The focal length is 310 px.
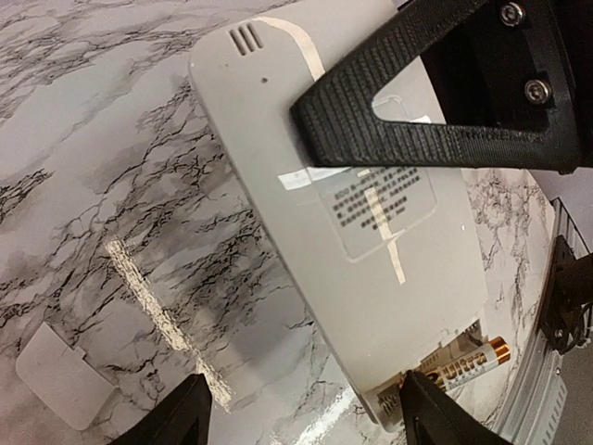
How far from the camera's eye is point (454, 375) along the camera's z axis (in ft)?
0.301

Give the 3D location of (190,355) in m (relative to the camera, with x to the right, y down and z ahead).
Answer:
(-0.063, 0.071, 0.159)

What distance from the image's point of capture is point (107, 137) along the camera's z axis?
19.2 centimetres

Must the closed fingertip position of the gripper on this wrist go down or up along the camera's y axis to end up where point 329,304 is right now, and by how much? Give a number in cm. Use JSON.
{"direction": "up", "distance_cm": 3.5}

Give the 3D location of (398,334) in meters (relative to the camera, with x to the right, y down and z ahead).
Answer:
(0.027, 0.030, 0.082)

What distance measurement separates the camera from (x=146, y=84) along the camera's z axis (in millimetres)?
223

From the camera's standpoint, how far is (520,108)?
0.066m

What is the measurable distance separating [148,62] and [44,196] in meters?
0.153

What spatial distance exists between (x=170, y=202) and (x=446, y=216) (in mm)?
170

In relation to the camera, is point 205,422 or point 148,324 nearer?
point 205,422

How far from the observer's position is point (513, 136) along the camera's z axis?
0.204 feet

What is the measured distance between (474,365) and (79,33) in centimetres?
40.0

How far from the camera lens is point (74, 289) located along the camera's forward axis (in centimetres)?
14.7

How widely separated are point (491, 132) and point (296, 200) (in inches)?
1.94

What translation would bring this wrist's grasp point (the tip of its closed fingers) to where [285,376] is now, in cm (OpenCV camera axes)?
(-1.1, 3.5, 8.0)

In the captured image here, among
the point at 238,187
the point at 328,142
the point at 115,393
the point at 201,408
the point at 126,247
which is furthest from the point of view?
the point at 238,187

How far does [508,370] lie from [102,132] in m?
0.410

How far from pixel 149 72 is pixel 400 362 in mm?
281

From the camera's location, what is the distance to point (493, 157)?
0.064m

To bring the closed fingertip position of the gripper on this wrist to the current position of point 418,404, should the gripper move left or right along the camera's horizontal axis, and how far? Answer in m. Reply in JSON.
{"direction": "right", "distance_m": 0.033}

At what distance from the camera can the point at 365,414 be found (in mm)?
179

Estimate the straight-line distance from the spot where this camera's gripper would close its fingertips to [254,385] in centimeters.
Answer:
8.6

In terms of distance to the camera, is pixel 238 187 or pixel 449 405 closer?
pixel 449 405

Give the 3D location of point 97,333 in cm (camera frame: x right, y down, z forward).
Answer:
(-11.5, 5.8, 14.3)

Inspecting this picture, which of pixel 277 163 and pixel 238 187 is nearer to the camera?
pixel 277 163

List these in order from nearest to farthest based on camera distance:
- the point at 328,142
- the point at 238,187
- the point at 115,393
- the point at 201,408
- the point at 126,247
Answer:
the point at 328,142 < the point at 201,408 < the point at 115,393 < the point at 126,247 < the point at 238,187

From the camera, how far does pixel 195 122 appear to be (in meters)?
0.225
